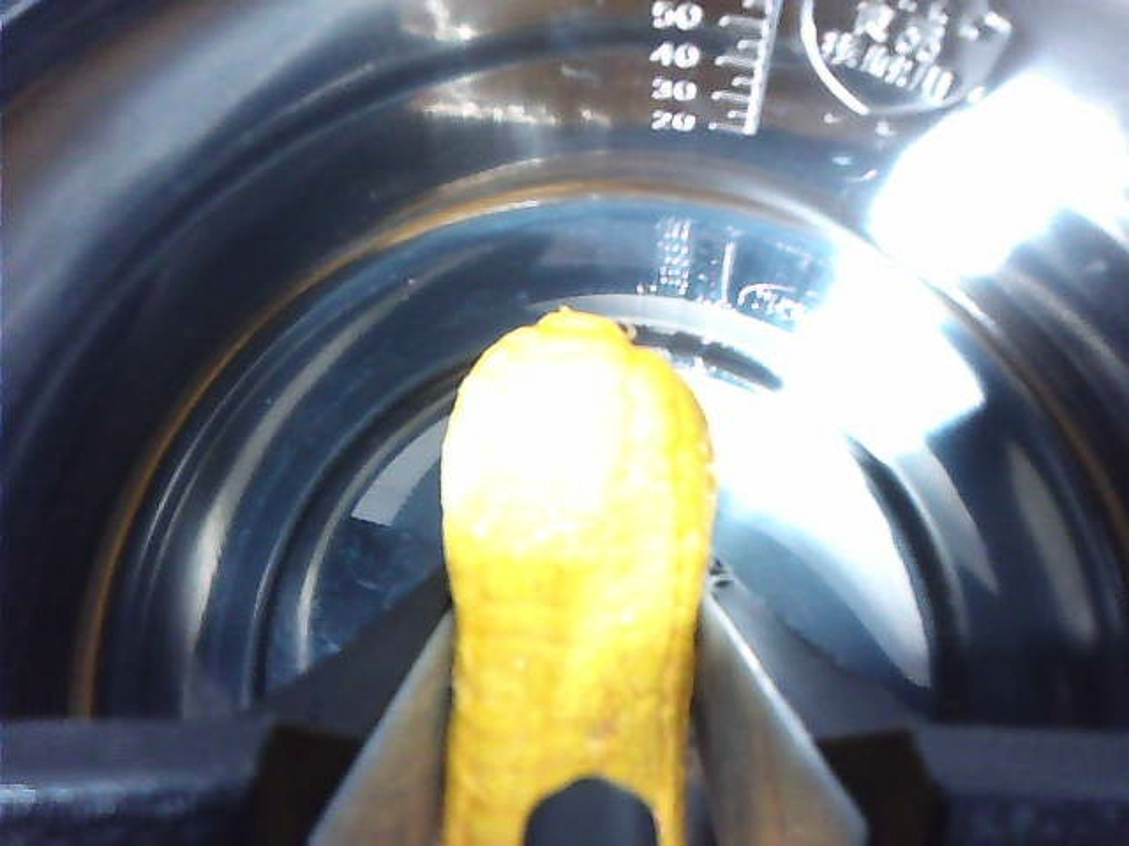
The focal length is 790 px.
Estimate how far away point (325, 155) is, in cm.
13.8
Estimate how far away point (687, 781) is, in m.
0.111
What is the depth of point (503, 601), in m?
0.099
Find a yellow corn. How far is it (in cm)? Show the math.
Position in the image: (575, 564)
Opposite edges: (448, 577), (704, 577)
Apparent span = 704 - 448 = 256 px
Actual span ≈ 3.4 cm
Distance from the camera = focal length * actual span / apparent span = 790 * 3.4 / 256 = 10.5 cm
